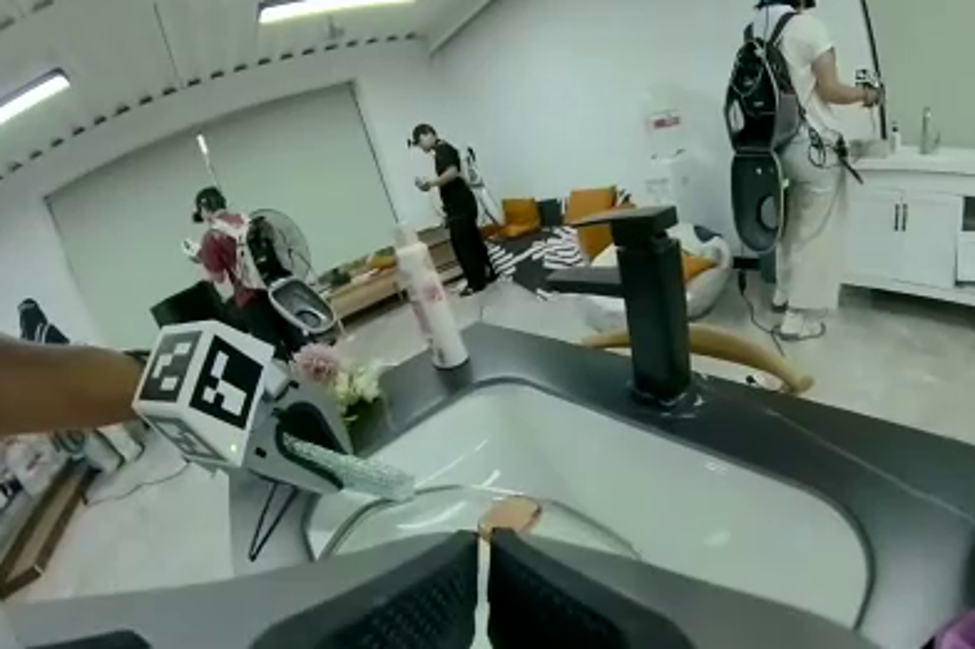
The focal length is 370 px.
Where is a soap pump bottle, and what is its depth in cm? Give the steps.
Location: (429, 304)
Opposite edges: (398, 226), (454, 364)
Size in the image = sqrt((454 - 398)^2 + (364 - 226)^2) = 149 px
Actual size ≈ 21.3 cm
Distance = focal length * actual size / size in the image = 370 * 21.3 / 149 = 52.9 cm
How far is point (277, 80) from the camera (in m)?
3.110
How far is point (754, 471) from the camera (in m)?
0.252
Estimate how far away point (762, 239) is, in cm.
150.5
